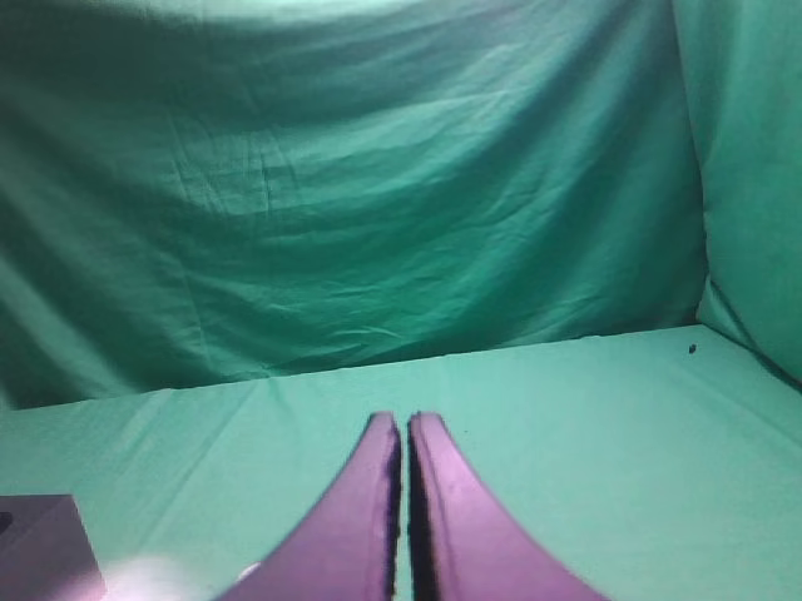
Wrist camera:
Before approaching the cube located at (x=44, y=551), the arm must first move 9 in left and 9 in down.
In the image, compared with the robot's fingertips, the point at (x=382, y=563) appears lower.
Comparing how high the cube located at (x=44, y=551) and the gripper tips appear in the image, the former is lower.
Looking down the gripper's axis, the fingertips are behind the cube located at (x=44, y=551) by 7 in.
